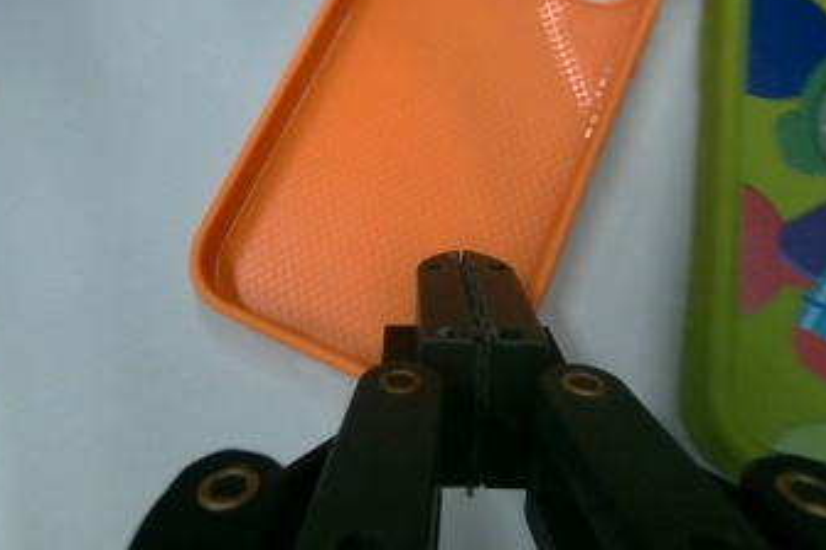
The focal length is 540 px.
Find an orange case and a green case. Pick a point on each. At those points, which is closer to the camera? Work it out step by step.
Orange case: at (424, 143), depth ≈ 12.8 cm
Green case: at (807, 315), depth ≈ 10.2 cm
Depths: 10.2 < 12.8
Closer to the camera: green case
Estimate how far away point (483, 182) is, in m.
0.124
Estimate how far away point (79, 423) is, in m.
0.118
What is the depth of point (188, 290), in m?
0.124
